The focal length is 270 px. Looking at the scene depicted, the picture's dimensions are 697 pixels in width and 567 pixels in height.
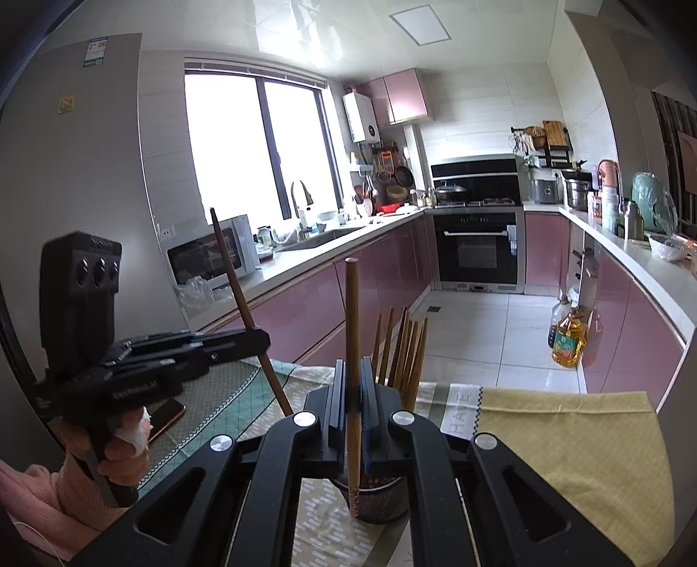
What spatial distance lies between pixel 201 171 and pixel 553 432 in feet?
5.861

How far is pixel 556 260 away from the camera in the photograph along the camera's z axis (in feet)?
5.753

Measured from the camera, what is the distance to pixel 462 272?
2317 millimetres

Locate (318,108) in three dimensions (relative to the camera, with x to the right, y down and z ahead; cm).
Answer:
(-30.9, -182.6, 204.0)

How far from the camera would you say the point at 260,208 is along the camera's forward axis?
5.500 feet

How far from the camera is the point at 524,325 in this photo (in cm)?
165.7

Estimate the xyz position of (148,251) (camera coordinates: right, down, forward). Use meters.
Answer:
(-0.492, -0.124, 0.507)

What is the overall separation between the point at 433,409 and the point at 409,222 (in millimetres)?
1867

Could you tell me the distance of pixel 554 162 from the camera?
1726mm

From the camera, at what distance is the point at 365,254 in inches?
59.00

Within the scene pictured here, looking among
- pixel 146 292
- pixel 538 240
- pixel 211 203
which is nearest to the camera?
pixel 146 292

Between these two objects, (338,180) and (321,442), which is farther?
(338,180)

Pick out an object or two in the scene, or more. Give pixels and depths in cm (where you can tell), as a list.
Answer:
- mesh holder (388, 502)
- yellow cloth (566, 436)
- phone (164, 417): 41.6 cm
- dark chopstick (231, 271)
- lighter chopstick (352, 314)

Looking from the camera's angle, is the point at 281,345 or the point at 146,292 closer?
the point at 146,292

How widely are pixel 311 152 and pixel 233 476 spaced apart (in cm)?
242.9

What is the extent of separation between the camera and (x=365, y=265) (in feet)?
4.978

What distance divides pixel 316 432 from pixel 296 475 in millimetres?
16

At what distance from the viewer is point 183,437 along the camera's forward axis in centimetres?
37.6
